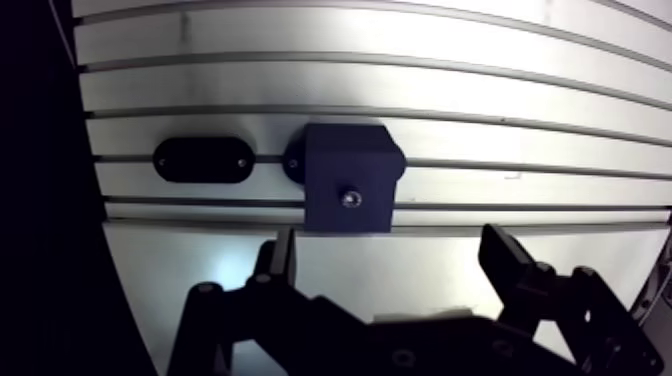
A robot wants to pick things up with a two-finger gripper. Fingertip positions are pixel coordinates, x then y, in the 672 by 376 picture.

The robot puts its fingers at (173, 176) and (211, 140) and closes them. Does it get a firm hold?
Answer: No

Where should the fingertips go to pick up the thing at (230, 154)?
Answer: [[186, 131], [197, 185]]

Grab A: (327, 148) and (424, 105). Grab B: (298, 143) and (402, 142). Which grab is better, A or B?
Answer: B

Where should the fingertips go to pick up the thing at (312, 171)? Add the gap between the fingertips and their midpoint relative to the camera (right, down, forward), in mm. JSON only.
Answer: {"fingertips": [[297, 166], [396, 127]], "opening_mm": 90, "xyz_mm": [21, -38, 321]}

